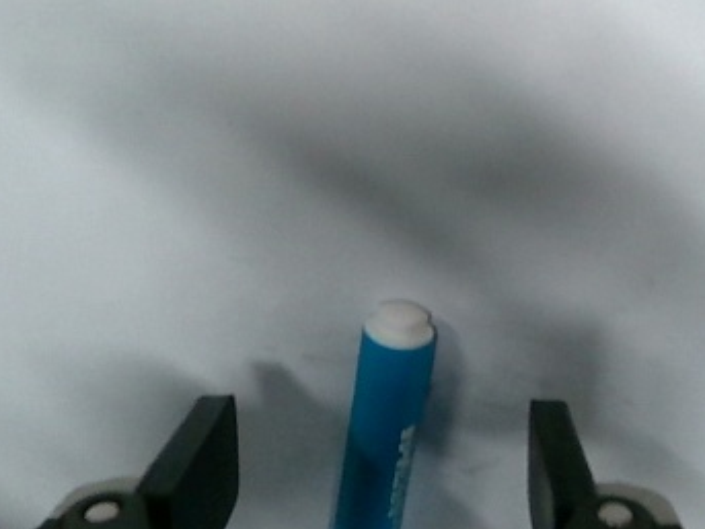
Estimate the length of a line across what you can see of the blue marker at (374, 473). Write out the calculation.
Physical size ≈ 1.5 cm
Endpoints: (342, 468), (407, 479)
Apparent size = √((407 - 342)² + (479 - 468)²) = 66 px
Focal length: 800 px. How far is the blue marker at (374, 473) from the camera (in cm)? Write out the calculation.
Depth = focal length × physical size / apparent size = 800 × 1.5 / 66 = 18.2 cm
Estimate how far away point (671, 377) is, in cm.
18.0
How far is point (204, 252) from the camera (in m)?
0.179
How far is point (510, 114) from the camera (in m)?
0.171
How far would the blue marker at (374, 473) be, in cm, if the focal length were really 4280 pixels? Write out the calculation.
Depth = focal length × physical size / apparent size = 4280 × 1.5 / 66 = 97.3 cm
